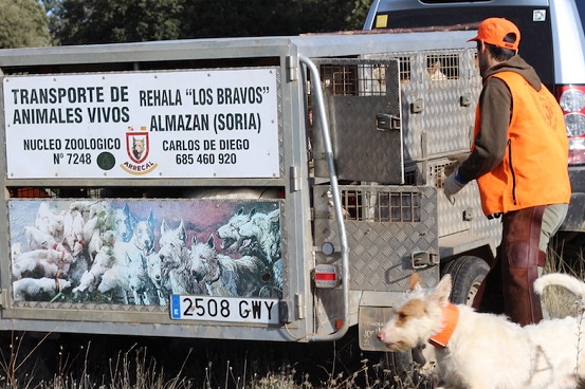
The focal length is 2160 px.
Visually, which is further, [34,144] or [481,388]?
[34,144]

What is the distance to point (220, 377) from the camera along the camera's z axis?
1338 centimetres

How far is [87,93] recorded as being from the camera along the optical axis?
36.6 ft

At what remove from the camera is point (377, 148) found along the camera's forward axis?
10626mm

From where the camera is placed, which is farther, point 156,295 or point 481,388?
point 156,295

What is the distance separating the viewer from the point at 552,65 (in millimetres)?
15114

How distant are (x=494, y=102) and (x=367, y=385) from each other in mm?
1755

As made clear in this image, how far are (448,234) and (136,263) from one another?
213 cm

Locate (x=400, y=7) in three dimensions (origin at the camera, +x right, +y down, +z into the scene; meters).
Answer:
(0.86, -1.49, 17.38)

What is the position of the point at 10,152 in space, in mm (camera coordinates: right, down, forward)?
(-1515, -224, 11591)

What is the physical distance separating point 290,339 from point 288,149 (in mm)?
965

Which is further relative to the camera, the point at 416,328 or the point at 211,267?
the point at 211,267

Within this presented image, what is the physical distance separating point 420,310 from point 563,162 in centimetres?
238

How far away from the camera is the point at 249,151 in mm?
10666

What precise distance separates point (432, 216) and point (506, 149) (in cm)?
57

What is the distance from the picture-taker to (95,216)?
37.0 feet

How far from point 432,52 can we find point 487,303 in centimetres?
153

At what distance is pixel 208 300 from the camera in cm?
1099

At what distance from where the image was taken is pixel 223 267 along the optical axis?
10881mm

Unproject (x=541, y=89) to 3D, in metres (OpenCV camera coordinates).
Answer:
(1.32, -0.56, 11.51)

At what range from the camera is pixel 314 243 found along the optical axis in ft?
35.7
